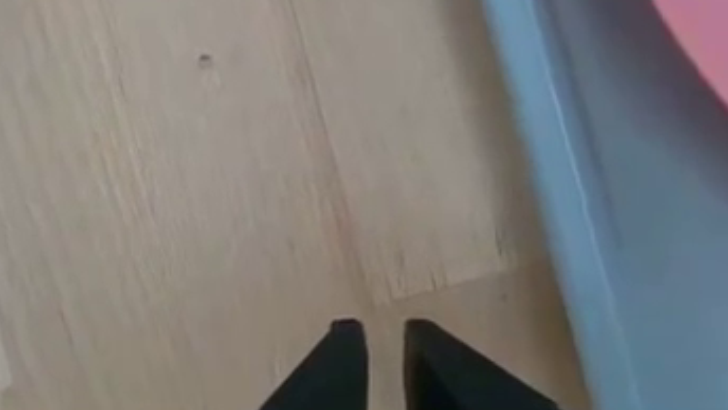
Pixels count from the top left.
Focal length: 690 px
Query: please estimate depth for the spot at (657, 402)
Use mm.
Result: The depth is 160 mm.
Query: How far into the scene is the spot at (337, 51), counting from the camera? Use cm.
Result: It's about 17.0 cm away.
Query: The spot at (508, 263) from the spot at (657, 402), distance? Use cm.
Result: approx 4.7 cm
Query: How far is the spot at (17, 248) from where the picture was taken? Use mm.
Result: Depth: 165 mm.
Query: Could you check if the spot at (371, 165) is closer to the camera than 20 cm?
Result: yes
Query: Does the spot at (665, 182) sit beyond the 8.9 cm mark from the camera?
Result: yes
